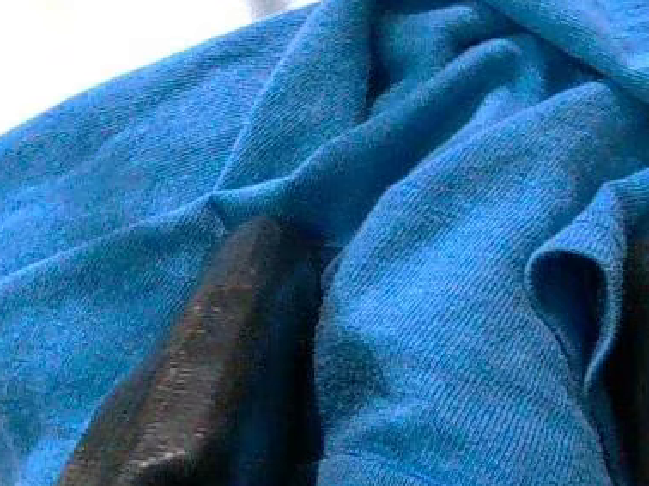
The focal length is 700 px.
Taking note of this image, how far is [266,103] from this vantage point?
0.106 metres

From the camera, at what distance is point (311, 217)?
0.102 metres

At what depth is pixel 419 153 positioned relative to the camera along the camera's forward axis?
0.341 feet

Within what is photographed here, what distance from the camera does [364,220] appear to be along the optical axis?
10.1cm

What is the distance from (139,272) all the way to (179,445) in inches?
1.75

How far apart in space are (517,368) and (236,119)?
6.3cm

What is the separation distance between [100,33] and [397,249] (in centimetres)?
11.6

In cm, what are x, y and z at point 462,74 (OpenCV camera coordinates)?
(2.2, -2.7, 10.8)

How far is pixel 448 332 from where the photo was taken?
0.075m

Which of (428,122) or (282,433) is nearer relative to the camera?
(282,433)

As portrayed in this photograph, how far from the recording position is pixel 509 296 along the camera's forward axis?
7.8cm

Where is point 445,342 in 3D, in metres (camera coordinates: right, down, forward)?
(0.013, 0.011, 0.074)

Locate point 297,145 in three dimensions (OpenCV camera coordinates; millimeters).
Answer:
(-4, -15, 108)

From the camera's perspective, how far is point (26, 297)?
0.101 meters

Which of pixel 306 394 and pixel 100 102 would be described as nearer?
pixel 306 394

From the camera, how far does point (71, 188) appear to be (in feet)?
0.373

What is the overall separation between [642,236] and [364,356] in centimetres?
4.4

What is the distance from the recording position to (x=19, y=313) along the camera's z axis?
10.1 centimetres

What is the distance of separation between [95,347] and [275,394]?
0.039m

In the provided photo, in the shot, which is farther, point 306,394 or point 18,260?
point 18,260

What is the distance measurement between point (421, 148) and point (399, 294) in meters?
0.031
